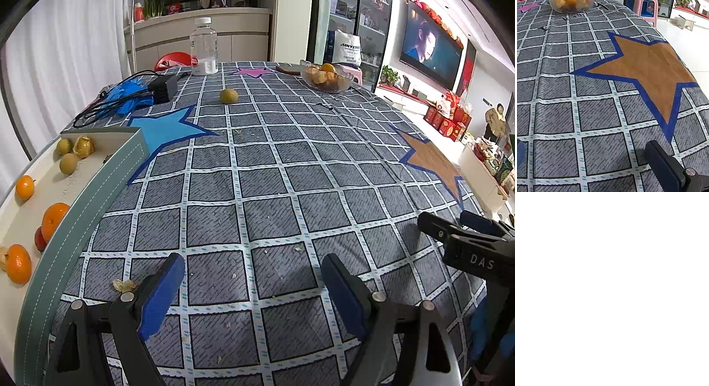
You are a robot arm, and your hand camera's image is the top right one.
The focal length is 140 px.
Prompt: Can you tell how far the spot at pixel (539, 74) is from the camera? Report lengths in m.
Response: about 0.158 meters

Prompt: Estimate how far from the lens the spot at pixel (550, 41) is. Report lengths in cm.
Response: about 20.9 centimeters

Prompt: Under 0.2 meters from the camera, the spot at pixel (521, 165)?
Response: yep

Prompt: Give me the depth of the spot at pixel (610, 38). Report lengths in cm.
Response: about 23.1 centimeters

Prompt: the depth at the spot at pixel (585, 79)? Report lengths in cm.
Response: about 16.1 centimeters

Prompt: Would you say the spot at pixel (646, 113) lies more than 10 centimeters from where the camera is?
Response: yep

